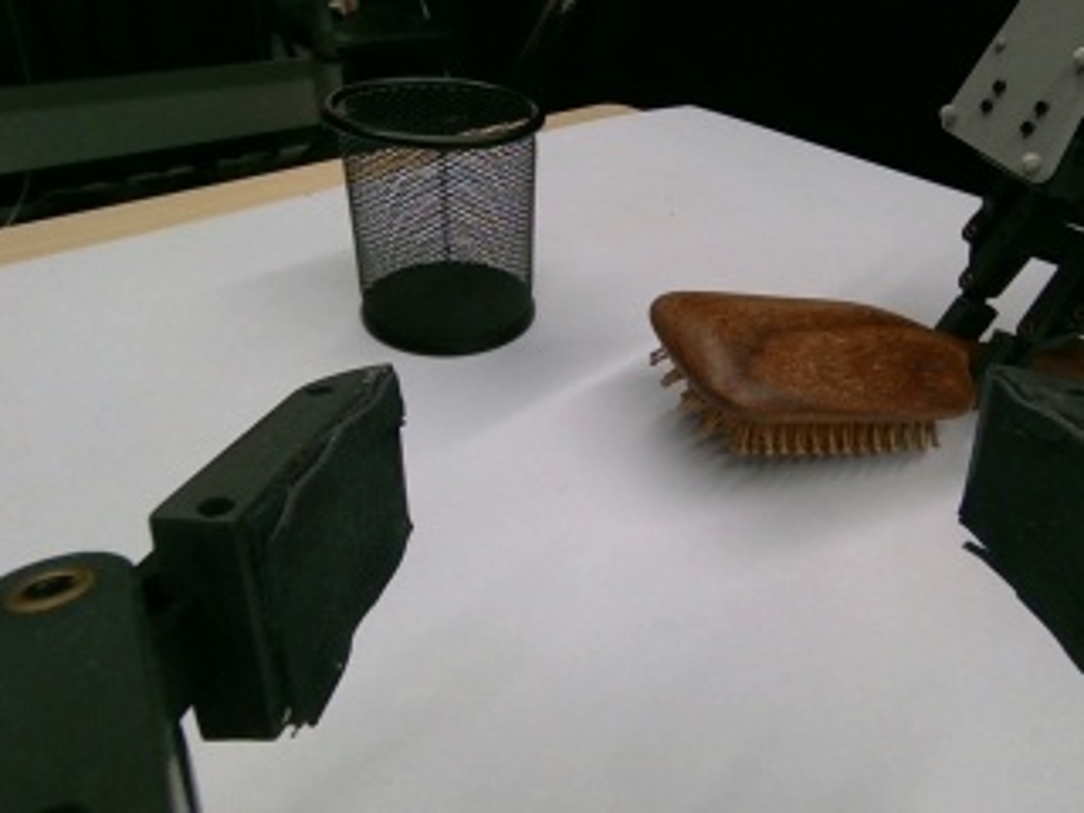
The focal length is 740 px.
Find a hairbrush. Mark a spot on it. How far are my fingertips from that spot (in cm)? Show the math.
Where the fingertips would meet: pixel (705, 419), depth ≈ 11.2 cm
Hairbrush: pixel (811, 357), depth ≈ 28.2 cm
Ahead = object depth − fingertip depth = 28.2 − 11.2 = 17.0 cm
Right of the fingertips ≈ 5.6 cm
Down from the fingertips ≈ -2.1 cm
Straight-line distance = √(ahead² + right² + down²) = √(17.0² + 5.6² + (-2.1)²) = 18.0 cm
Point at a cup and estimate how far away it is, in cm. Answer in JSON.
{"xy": [438, 211], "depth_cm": 29.3}
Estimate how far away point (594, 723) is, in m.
0.20
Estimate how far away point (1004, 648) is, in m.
0.24
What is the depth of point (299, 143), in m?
2.03
